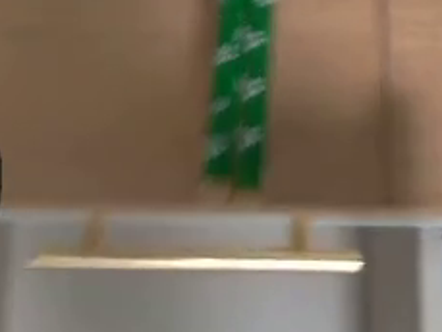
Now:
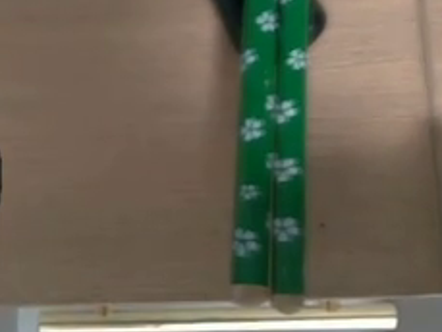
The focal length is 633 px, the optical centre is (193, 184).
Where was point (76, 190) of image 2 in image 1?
[73, 105]
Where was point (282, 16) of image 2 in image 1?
out of view
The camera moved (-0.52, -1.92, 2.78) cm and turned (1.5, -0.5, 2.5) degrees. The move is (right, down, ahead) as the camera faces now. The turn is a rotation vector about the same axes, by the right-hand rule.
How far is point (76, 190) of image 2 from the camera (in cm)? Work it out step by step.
In image 1: (73, 105)
Lens distortion: small
Without the rotation = (73, 105) rotated by (-1.5, 0.5, -2.5) degrees = (76, 127)
Shift in y = 127 - 190 = -63 px
Pixels from centre = 127 - 184 = -57 px
Depth = (focal length · move down - pixels from centre · move ahead) / shift = (633 · (-1.92) - (-57) · 2.78) / (-63) = (-1215.36 - (-158.46)) / (-63) = -1056.9 / (-63) = 16.8 cm
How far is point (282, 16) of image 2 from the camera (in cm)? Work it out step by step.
In image 1: out of view, so can't triangulate
Depth ≈ 15.8 cm
